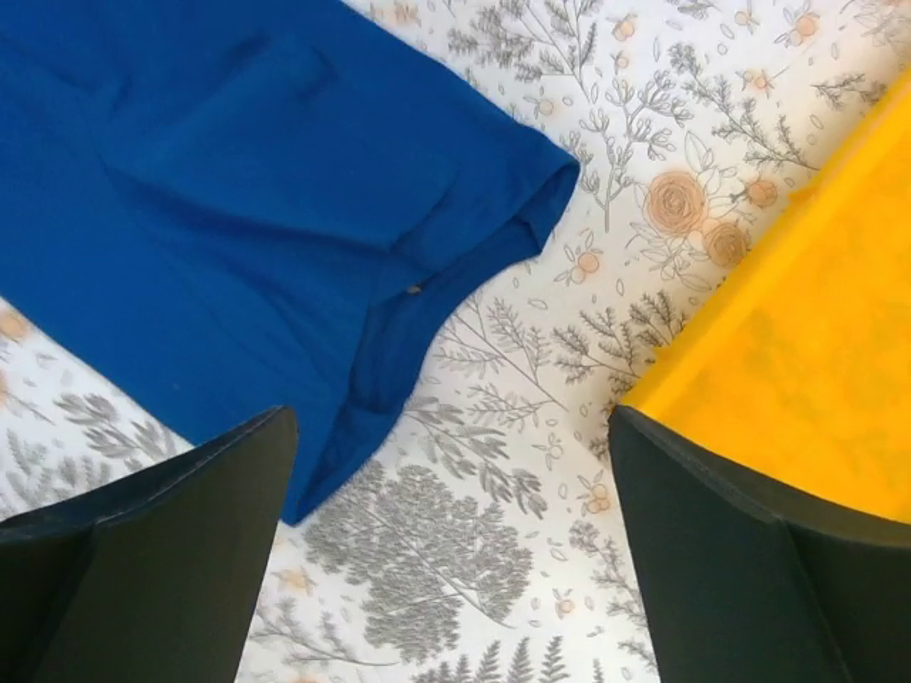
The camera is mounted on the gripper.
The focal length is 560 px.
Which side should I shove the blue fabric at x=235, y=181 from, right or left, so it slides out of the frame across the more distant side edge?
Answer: left
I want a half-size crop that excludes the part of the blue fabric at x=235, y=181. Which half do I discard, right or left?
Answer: left
